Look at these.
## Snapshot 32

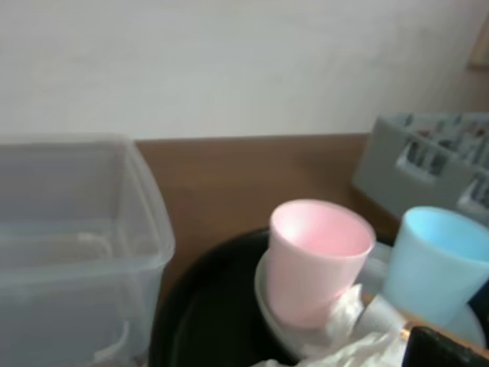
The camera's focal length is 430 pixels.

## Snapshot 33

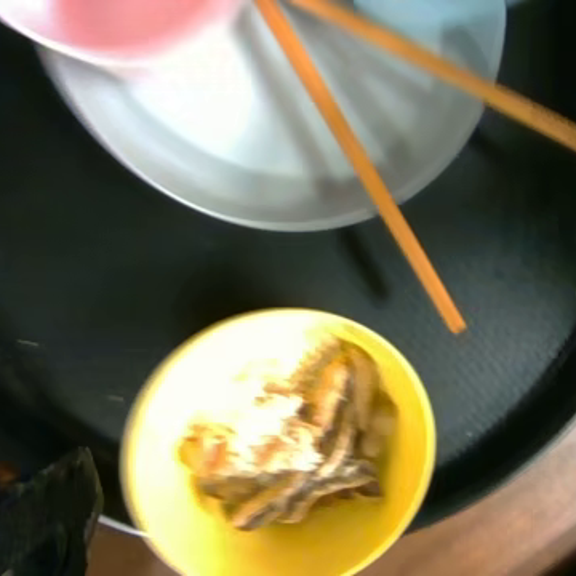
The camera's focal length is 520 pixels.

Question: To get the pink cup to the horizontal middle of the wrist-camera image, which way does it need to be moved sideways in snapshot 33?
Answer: right

